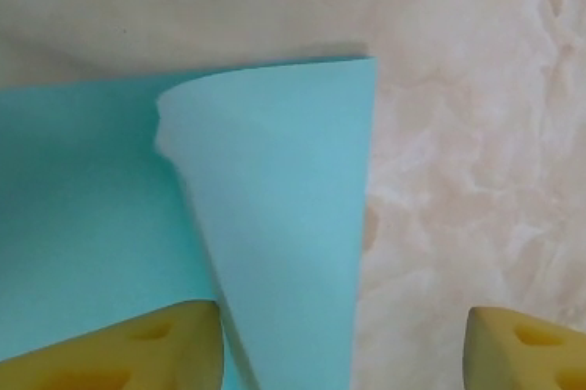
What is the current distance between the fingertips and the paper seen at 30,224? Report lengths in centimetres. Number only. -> 5.5
